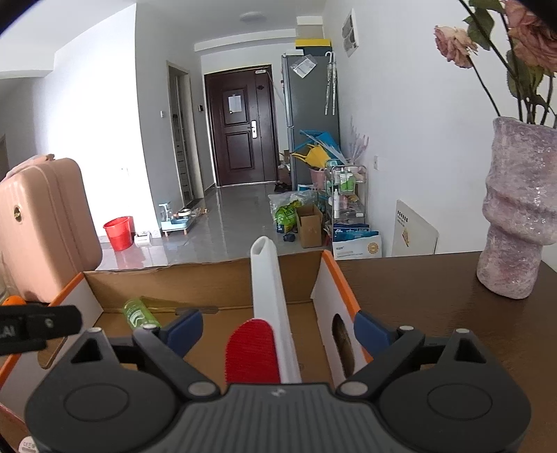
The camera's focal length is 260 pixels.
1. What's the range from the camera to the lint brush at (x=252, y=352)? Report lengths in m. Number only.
0.18
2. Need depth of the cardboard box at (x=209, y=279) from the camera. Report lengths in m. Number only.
0.30
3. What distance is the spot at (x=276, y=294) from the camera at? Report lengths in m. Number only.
0.21
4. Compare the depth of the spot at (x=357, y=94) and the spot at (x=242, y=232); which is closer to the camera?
spot at (x=357, y=94)
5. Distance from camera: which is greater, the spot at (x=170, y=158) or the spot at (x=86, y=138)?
spot at (x=170, y=158)
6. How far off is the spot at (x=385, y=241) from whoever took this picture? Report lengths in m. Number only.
1.46
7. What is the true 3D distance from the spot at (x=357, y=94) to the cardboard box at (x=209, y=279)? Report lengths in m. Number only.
1.98
